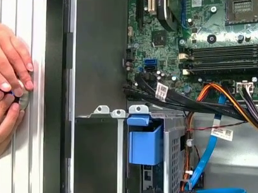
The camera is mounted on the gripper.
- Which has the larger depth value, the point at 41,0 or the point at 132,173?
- The point at 41,0
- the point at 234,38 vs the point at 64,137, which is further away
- The point at 234,38
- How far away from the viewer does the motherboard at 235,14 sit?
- About 0.310 m
